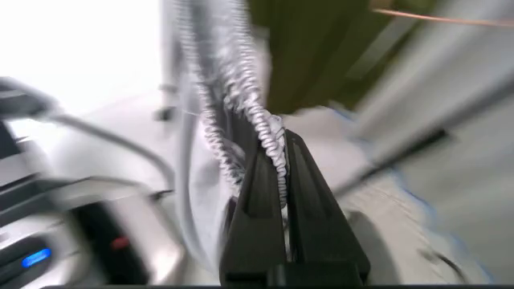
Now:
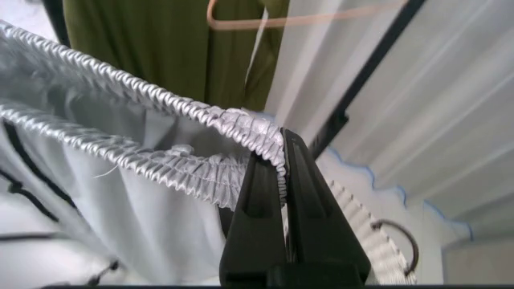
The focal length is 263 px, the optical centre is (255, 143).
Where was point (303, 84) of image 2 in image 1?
[399, 96]
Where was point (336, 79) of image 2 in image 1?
[436, 102]
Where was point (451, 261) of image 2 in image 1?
out of view
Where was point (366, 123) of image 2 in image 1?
[449, 158]
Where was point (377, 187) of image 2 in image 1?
[432, 227]
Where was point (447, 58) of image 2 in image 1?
out of view
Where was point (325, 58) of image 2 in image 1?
[434, 77]
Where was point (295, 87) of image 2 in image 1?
[389, 97]
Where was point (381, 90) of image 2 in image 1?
[483, 130]
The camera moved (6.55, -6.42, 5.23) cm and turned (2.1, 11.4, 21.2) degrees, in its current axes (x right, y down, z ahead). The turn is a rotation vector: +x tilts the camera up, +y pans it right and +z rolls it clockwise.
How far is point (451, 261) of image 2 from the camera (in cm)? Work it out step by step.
Match in image 1: out of view, so can't triangulate
Depth by eye: about 120.1 cm
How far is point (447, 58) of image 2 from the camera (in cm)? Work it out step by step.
Match in image 1: out of view, so can't triangulate
Depth by eye: about 89.4 cm
